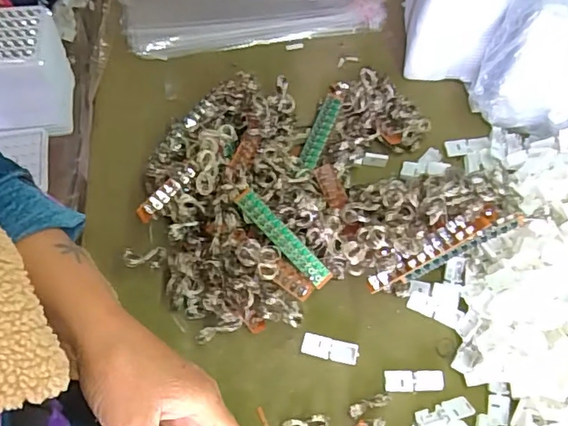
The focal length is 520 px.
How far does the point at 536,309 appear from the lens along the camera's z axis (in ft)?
1.649

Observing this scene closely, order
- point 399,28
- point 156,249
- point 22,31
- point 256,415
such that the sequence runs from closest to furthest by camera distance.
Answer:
point 256,415
point 156,249
point 22,31
point 399,28

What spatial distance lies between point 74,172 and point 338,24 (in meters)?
0.399

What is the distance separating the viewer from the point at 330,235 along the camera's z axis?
0.525 meters

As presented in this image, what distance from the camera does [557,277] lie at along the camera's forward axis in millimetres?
516

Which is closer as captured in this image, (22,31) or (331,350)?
(331,350)

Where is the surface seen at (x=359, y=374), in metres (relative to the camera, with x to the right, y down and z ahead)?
(0.075, 0.160, 0.506)

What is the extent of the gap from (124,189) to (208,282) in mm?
159

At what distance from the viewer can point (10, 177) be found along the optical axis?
339mm

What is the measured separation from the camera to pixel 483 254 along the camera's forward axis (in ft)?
1.812

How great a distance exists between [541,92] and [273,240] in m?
0.336

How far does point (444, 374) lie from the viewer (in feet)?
1.650

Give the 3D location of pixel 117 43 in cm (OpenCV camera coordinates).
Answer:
(-22.0, -22.2, 69.8)

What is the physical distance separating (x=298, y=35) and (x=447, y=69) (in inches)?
7.92

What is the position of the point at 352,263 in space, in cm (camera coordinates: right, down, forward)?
(6.7, 5.0, 50.7)

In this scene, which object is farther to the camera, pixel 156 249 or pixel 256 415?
pixel 156 249

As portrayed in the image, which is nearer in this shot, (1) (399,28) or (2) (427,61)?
(2) (427,61)

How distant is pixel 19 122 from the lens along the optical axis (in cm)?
64.7

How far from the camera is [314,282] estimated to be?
526mm

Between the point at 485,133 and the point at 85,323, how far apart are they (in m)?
0.528

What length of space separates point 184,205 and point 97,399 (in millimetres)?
261

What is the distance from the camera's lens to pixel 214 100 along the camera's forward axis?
593 mm

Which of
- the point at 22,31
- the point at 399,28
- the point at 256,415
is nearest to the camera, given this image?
the point at 256,415
